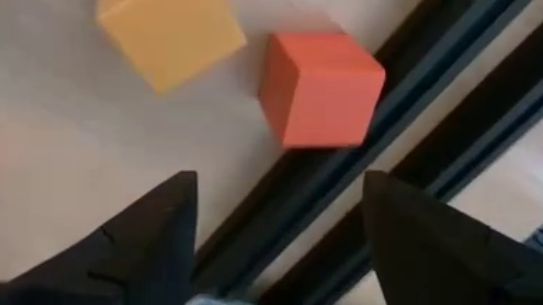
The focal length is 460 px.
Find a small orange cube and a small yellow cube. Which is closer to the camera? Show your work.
Small orange cube: pixel (324, 77), depth ≈ 14.6 cm
Small yellow cube: pixel (167, 20), depth ≈ 12.3 cm
Compare the depths: 12.3 < 14.6
Closer to the camera: small yellow cube
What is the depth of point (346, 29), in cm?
17.1
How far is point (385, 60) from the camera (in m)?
0.175
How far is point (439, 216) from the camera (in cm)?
7.8
